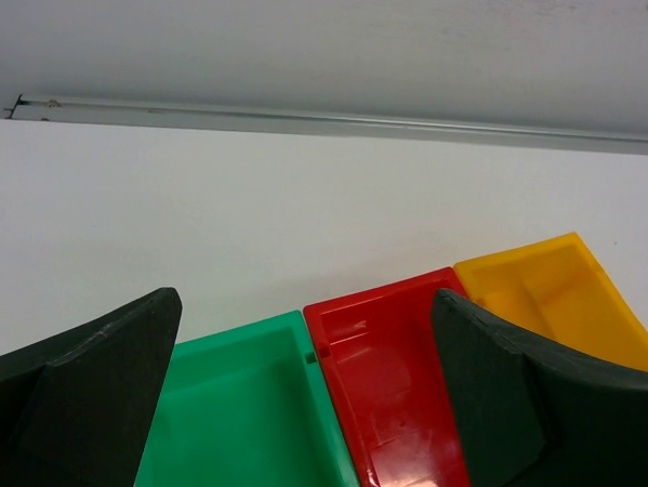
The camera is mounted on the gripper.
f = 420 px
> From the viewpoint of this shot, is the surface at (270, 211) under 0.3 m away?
no
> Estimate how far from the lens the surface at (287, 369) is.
It's roughly 0.337 m from the lens.
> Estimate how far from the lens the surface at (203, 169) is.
I'd estimate 0.438 m.
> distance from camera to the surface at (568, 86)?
That's 0.512 m.
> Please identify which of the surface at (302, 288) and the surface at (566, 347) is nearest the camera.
Closer: the surface at (566, 347)
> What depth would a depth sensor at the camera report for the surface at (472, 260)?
Somewhere near 0.321 m.
